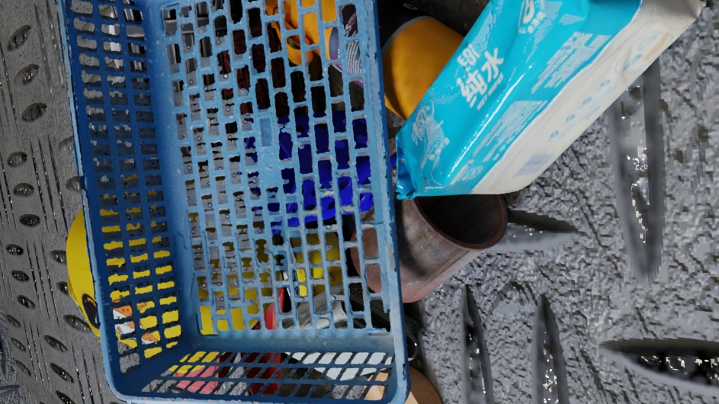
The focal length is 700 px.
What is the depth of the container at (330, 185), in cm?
65.8
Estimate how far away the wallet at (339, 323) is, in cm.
69.4
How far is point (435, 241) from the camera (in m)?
0.532
